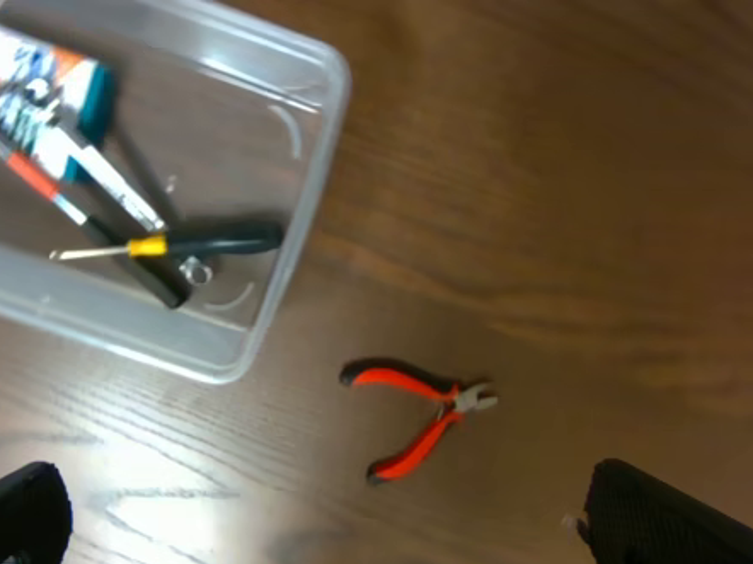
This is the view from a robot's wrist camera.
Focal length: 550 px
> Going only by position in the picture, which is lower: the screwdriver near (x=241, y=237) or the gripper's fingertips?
the gripper's fingertips
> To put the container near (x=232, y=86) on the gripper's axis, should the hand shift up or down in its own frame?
up
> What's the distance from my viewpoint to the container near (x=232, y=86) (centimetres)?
37.3 cm
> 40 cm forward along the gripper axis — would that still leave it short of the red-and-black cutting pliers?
nope
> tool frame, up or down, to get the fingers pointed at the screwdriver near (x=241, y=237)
down
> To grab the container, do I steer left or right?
left
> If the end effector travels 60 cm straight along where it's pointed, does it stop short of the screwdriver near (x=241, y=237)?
nope
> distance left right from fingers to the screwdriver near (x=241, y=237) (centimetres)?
left by 5.1 cm
